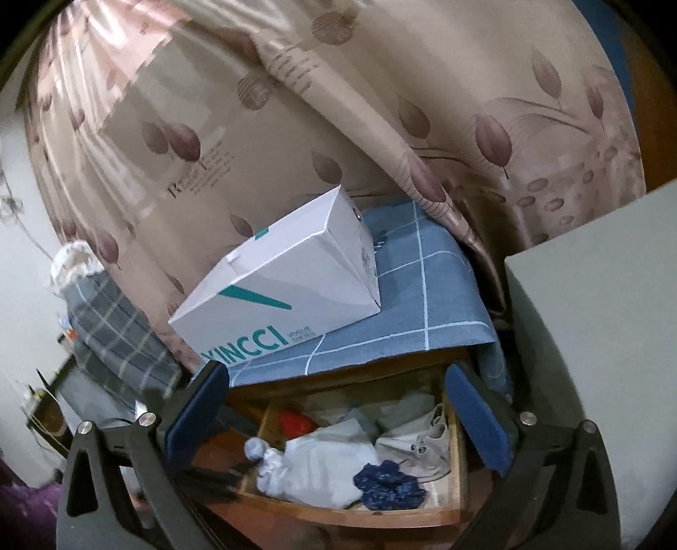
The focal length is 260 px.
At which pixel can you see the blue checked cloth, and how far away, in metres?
[427,296], 0.261 metres

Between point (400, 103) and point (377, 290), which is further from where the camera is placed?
point (400, 103)

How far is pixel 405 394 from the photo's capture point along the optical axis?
1.296ft

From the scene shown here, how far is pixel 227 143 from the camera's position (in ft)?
1.604

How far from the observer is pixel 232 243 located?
697mm

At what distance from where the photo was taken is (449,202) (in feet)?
1.175

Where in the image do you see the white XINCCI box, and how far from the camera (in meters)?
(279, 296), 0.281 meters

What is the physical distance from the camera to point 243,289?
278mm

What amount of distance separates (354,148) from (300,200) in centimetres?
18.2

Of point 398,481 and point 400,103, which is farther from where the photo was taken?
point 400,103

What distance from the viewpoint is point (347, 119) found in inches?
12.11

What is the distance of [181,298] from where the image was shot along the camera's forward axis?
2.424 feet

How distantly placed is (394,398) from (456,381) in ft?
1.232

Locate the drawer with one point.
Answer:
(359, 514)

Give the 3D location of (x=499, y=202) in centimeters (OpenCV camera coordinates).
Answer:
(29.1, -15.3, 38.5)

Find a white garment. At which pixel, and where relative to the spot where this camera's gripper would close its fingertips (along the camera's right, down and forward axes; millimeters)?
(328, 463), offset (-15, 240, 211)

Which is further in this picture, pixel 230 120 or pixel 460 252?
pixel 230 120

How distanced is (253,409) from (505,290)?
1.878 feet

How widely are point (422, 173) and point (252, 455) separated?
0.548 metres

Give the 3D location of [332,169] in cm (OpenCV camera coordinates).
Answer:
(-1.0, -25.0, 51.6)

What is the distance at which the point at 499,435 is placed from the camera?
62 millimetres
